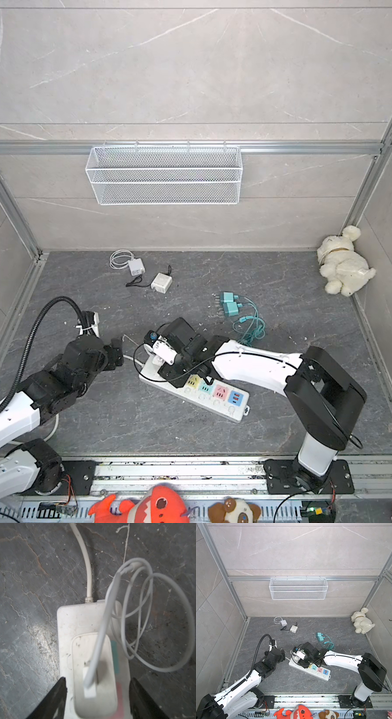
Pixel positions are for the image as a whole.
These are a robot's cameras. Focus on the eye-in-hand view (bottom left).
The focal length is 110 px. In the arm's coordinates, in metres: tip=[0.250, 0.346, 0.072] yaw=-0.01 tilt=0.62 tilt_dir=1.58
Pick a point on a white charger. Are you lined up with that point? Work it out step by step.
White charger: pixel (104, 702)
Going straight down, the gripper lands at: (97, 682)
Gap right in the image ≈ 0.005 m
Gap up in the image ≈ -0.001 m
Image right, in the arm's axes = (cos(yaw), sin(yaw)) = (cos(-0.01), sin(-0.01)) = (1.000, -0.010)
Image up, in the arm's axes = (-sin(yaw), cos(yaw)) = (0.010, 1.000)
Move = gap right * image right + gap up * image up = 0.005 * (1.000, -0.010) + (-0.001) * (0.010, 1.000) = (0.005, -0.001) m
Target = tip + move = (0.250, 0.346) + (0.005, -0.001) = (0.255, 0.345) m
Length of the move = sqrt(0.005^2 + (-0.001)^2) = 0.005 m
Lined up (within 0.02 m)? 0.005 < 0.02, so yes
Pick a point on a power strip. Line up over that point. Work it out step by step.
Power strip: pixel (77, 618)
Going straight down, the gripper lands at: (97, 682)
Gap right in the image ≈ -0.024 m
Gap up in the image ≈ 0.056 m
Image right, in the arm's axes = (cos(yaw), sin(yaw)) = (cos(-0.01), sin(-0.01)) = (1.000, -0.010)
Image up, in the arm's axes = (-sin(yaw), cos(yaw)) = (0.010, 1.000)
Move = gap right * image right + gap up * image up = -0.024 * (1.000, -0.010) + 0.056 * (0.010, 1.000) = (-0.023, 0.056) m
Target = tip + move = (0.250, 0.346) + (-0.023, 0.056) = (0.227, 0.402) m
Length of the move = sqrt((-0.023)^2 + 0.056^2) = 0.061 m
Lined up before the move (within 0.02 m)? 0.061 >= 0.02, so no
